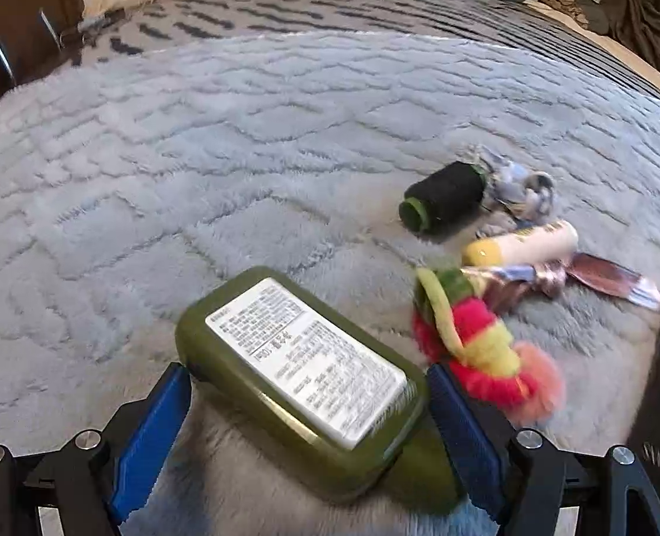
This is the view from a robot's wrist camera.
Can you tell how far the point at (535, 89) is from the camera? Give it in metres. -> 0.315
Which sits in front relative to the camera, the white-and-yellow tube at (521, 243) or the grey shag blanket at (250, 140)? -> white-and-yellow tube
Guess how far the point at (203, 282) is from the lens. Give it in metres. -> 0.156
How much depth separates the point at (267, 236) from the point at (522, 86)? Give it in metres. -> 0.138
